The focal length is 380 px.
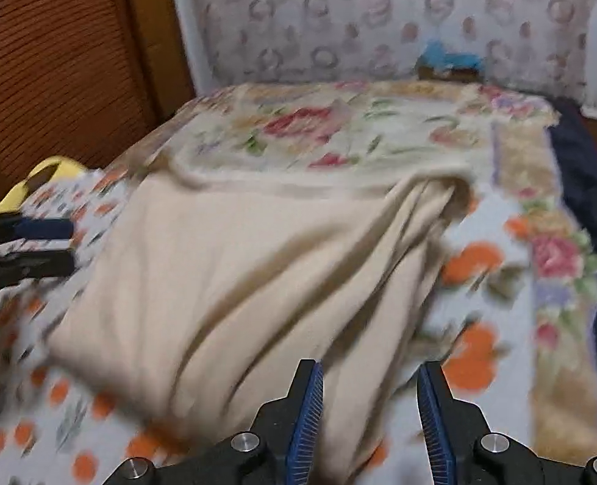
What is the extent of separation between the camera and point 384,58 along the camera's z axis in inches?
71.24

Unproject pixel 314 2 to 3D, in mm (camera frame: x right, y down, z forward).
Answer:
(25, -1263, 1715)

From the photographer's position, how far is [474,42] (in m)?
1.574

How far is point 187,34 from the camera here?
1966mm

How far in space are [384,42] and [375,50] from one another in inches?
2.54

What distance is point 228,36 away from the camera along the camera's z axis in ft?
6.482

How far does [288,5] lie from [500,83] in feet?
3.890

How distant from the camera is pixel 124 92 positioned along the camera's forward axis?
3.827 ft

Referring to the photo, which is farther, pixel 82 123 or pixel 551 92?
pixel 551 92

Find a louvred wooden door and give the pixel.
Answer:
(36, 13)

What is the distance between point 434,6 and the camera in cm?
153.4

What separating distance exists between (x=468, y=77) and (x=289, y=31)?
98.0 centimetres

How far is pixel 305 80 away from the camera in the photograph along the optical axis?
6.642 feet

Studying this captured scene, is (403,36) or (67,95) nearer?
(67,95)

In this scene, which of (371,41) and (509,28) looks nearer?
(509,28)

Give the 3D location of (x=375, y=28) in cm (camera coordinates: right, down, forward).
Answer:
(34.6, -111.5, 171.8)

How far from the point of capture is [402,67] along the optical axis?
1809mm

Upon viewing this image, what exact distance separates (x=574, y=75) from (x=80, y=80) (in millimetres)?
2125
